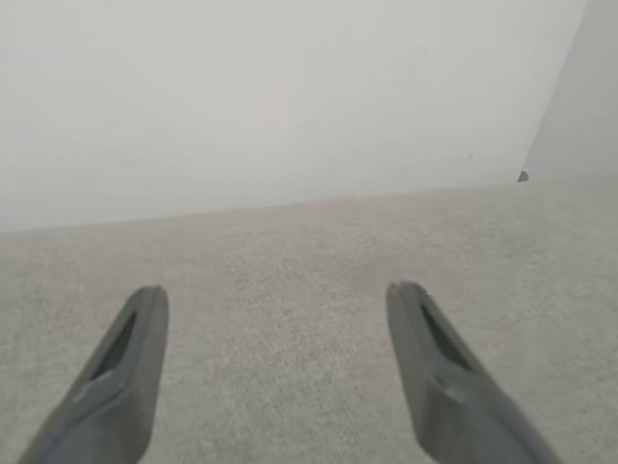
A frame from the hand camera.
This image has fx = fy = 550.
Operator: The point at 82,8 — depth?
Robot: around 16 in
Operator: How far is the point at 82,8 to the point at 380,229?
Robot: around 11 in
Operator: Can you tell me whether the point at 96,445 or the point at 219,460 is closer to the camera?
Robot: the point at 96,445
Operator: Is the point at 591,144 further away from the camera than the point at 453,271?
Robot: yes
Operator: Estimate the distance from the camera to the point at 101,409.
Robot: around 3 in
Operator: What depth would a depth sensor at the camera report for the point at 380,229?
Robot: around 14 in
